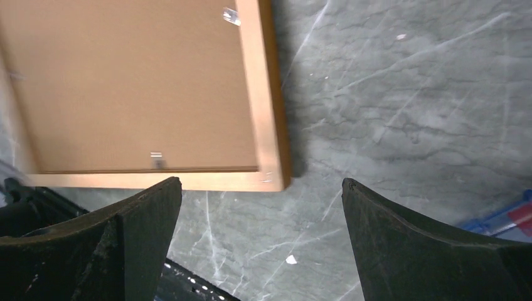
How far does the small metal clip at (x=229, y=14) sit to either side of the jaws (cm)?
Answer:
Around 2.2 cm left.
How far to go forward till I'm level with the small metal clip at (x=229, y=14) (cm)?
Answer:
10.4 cm.
